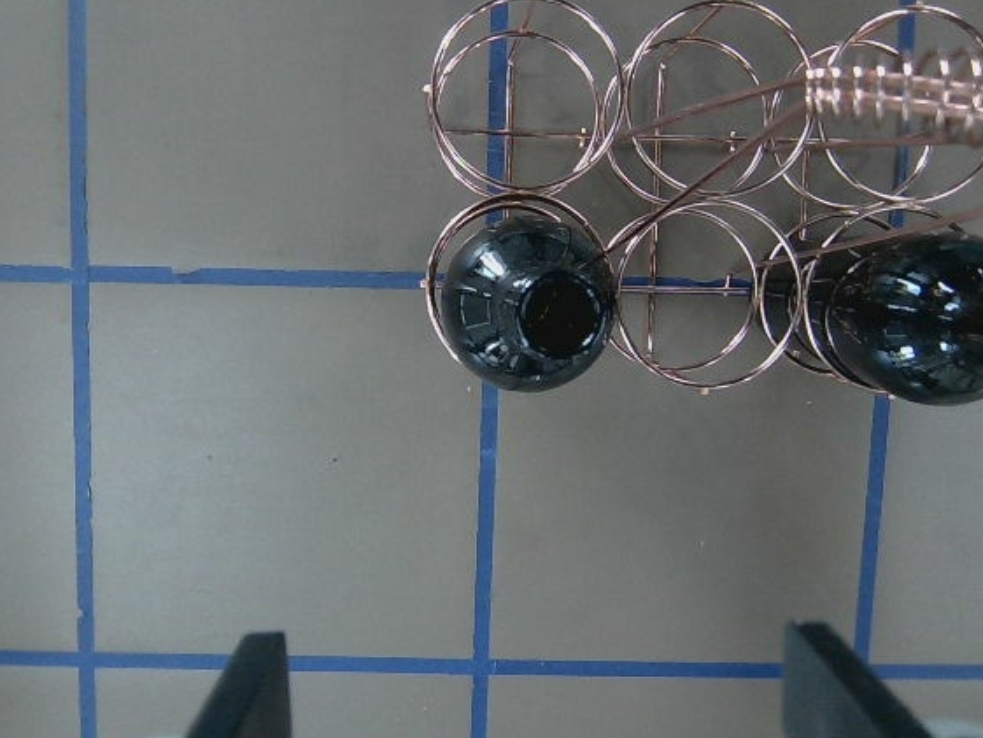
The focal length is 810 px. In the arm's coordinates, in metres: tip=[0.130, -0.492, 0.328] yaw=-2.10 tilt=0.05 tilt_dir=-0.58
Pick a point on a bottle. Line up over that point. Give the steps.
Bottle: at (530, 283)
Going straight down, the gripper lands at: (491, 417)
Error right in the picture ≈ 0.005 m
Error up in the picture ≈ 0.074 m
Picture right, in the arm's axes = (cos(yaw), sin(yaw)) = (cos(-2.10), sin(-2.10)) = (-0.505, -0.863)
Picture up, in the arm's axes = (-sin(yaw), cos(yaw)) = (0.863, -0.505)
Move = error right · picture right + error up · picture up = 0.005 · (-0.505, -0.863) + 0.074 · (0.863, -0.505) = (0.061, -0.042) m
Target = tip + move = (0.130, -0.492) + (0.061, -0.042) = (0.191, -0.534) m
Length of the move = √(0.061² + (-0.042)²) = 0.074 m
Lined up before the move (within 0.02 m)? 0.074 ≥ 0.02, so no
